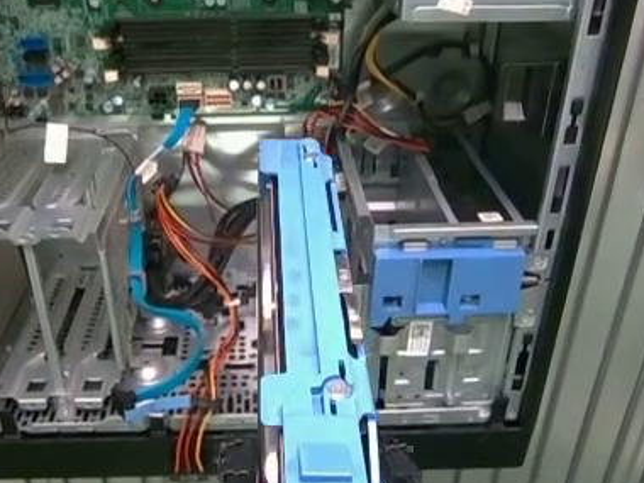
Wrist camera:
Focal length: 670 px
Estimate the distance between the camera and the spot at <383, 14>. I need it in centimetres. 42.9
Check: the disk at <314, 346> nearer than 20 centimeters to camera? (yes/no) yes
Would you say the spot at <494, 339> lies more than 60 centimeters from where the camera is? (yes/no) no
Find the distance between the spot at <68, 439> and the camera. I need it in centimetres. 40.7
